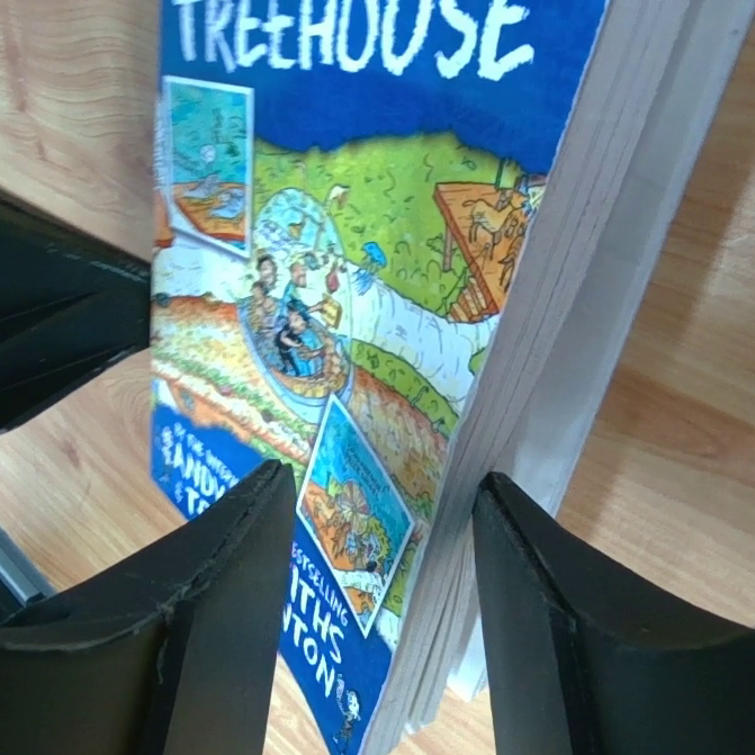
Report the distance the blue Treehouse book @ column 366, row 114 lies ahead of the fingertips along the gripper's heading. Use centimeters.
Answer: 4.5 centimeters
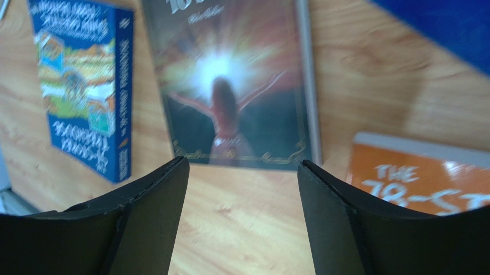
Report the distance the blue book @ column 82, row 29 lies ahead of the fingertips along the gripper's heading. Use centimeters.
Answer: 15.7 centimeters
